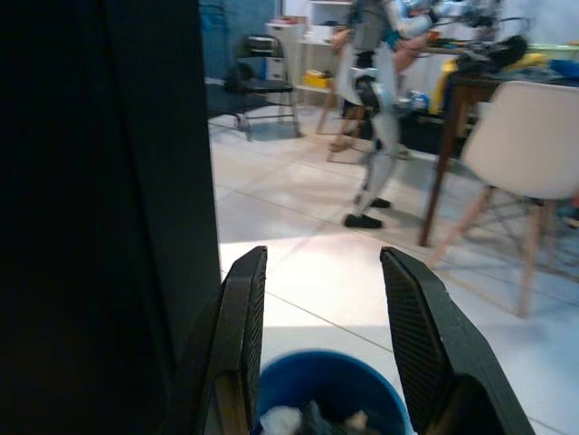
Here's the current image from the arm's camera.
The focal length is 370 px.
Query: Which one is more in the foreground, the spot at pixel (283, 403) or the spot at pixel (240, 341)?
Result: The spot at pixel (240, 341) is closest.
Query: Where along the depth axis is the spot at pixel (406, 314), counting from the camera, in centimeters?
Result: Its depth is about 8.7 cm.
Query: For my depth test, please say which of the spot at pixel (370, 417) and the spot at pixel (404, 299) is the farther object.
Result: I'd go with the spot at pixel (370, 417).
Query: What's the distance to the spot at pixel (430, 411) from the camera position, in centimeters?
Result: The camera is 7.3 cm from the spot at pixel (430, 411).
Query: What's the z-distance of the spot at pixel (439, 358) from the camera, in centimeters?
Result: That's 7.0 cm.
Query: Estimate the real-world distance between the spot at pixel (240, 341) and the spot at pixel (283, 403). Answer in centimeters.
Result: Somewhere around 70.2 cm.
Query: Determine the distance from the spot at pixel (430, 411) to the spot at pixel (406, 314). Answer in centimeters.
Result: Around 2.1 cm, point to point.
